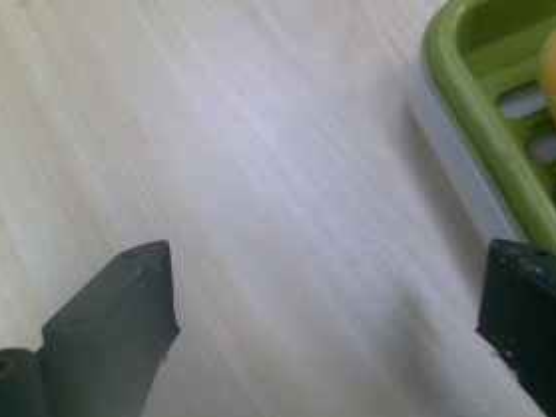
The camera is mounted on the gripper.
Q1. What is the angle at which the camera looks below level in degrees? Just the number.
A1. 72

